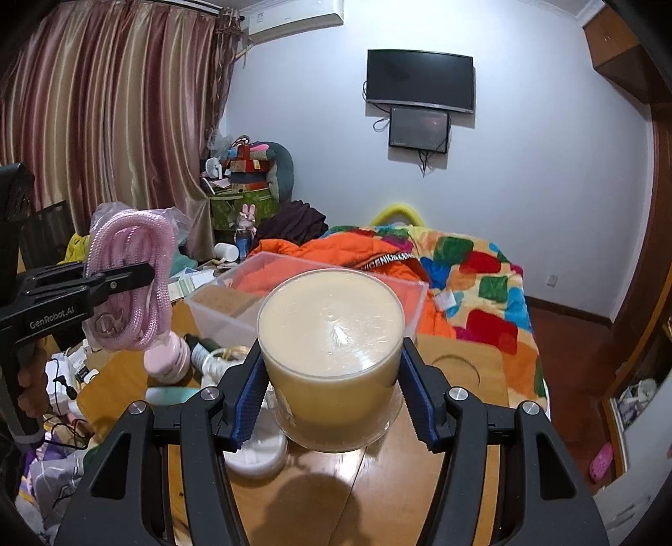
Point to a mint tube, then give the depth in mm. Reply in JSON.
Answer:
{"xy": [172, 393], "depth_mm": 228}

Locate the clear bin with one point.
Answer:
(235, 303)

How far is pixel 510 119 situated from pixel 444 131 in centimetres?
50.8

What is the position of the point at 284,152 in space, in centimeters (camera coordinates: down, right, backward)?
(-98.3, -36.1, -182.8)

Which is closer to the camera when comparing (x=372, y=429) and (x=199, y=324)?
(x=372, y=429)

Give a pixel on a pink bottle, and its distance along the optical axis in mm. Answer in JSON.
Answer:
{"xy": [168, 357], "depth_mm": 234}

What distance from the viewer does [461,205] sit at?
1581mm

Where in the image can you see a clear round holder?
(332, 349)

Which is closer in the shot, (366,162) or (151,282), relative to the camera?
(151,282)

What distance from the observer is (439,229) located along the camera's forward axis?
67.80 inches

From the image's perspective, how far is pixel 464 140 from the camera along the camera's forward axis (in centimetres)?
137.5

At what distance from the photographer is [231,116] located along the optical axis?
6.294ft

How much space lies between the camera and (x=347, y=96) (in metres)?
1.537

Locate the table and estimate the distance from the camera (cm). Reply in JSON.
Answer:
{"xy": [336, 496], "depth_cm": 16.2}

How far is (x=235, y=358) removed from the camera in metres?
0.211

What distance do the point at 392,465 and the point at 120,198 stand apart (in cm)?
194.8

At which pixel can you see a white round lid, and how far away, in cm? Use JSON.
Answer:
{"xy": [261, 454], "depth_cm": 17.2}

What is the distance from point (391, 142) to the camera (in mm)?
1525

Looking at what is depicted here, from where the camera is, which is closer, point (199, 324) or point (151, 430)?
point (151, 430)

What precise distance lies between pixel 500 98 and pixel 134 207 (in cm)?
261.9

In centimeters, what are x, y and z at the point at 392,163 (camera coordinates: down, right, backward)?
(-80.9, 42.8, -165.0)

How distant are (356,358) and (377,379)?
11 mm

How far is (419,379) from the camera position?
80 mm
